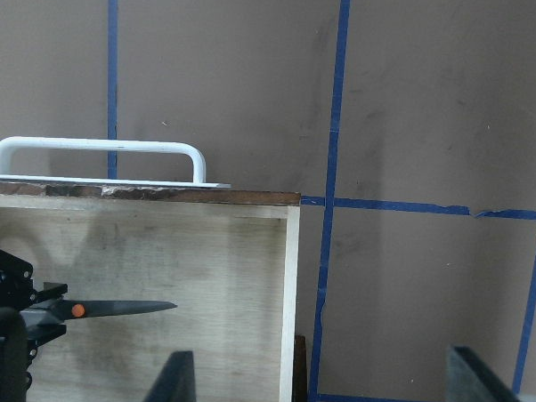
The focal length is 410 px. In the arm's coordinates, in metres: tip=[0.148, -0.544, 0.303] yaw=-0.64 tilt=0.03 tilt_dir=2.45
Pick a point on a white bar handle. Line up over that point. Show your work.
White bar handle: at (11, 143)
Going straight down, the gripper lands at: (309, 231)
Gap right in the image ~ -0.237 m
Gap up in the image ~ 0.096 m
Image right, in the arm's axes = (cos(yaw), sin(yaw)) = (cos(-0.64), sin(-0.64)) = (0.802, -0.597)
Image up, in the arm's axes = (-sin(yaw), cos(yaw)) = (0.597, 0.802)
Move = gap right * image right + gap up * image up = -0.237 * (0.802, -0.597) + 0.096 * (0.597, 0.802) = (-0.133, 0.218) m
Target = tip + move = (0.148, -0.544) + (-0.133, 0.218) = (0.015, -0.326) m
Length of the move = sqrt((-0.133)**2 + 0.218**2) = 0.255 m
Lined up before moving (within 0.02 m)? 0.255 >= 0.02, so no
